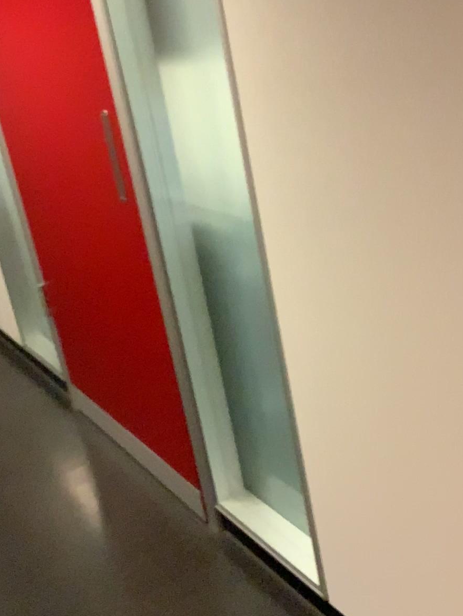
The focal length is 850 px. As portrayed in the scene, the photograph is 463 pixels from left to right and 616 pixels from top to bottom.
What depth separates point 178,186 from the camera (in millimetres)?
1952

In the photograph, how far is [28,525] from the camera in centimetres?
247

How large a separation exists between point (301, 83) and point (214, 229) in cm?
65

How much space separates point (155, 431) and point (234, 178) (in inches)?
37.9

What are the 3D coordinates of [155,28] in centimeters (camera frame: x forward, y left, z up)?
(182, 17, 61)

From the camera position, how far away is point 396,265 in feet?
4.11

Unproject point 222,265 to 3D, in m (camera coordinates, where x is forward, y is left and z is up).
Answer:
(1.93, 0.02, 0.10)

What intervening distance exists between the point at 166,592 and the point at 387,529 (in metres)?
0.78

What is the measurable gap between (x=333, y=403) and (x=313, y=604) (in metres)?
0.64

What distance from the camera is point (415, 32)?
1.05 meters

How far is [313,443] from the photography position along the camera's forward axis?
1.65 metres

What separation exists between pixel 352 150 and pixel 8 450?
2.03 metres

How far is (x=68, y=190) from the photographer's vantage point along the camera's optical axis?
2330 mm

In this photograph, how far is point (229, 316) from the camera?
2.00 m

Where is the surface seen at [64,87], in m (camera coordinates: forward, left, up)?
(2.10, 0.42, 0.56)

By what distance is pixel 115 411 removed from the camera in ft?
8.76

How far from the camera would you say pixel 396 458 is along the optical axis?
56.7 inches

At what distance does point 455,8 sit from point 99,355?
1.82 m
